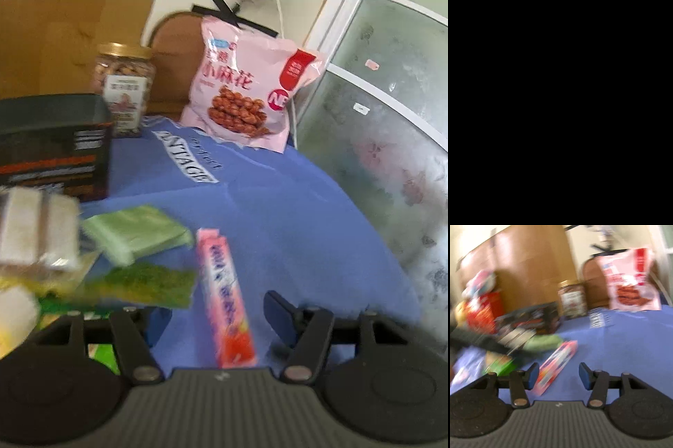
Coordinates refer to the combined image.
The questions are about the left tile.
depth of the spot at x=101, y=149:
21.2 centimetres.
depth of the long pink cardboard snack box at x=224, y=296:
19.7 centimetres.
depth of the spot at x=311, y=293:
25.3 centimetres.
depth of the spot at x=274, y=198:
36.0 centimetres.
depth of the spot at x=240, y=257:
25.5 centimetres.
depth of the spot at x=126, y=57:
29.6 centimetres.
